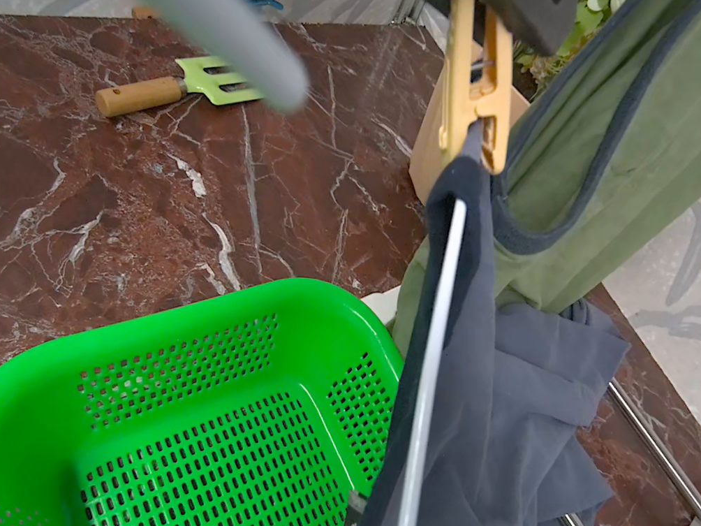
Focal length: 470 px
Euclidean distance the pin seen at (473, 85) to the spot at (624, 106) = 0.135 metres
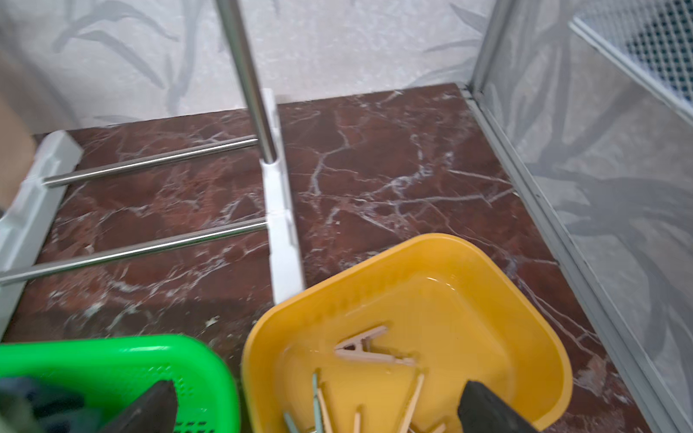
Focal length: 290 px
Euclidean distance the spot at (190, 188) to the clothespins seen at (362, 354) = 0.345 metres
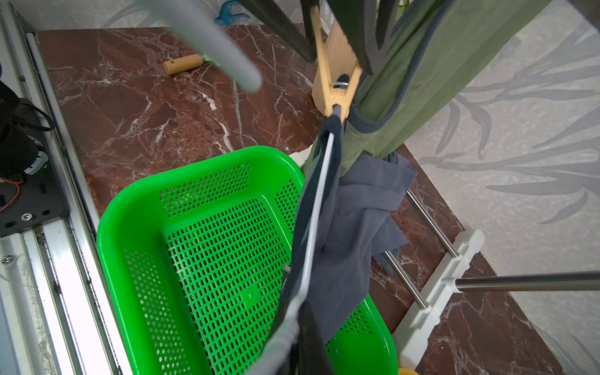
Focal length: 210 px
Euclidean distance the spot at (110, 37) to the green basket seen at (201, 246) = 0.451 metres
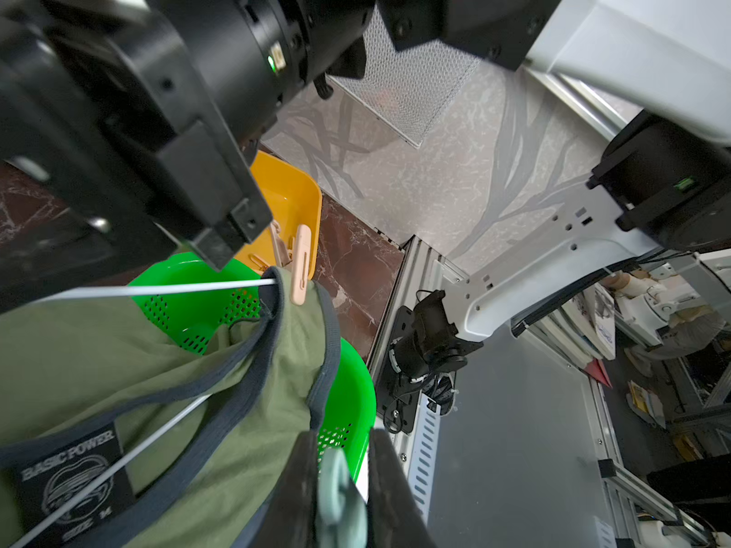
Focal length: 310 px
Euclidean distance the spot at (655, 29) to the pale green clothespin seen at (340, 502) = 0.221 metres
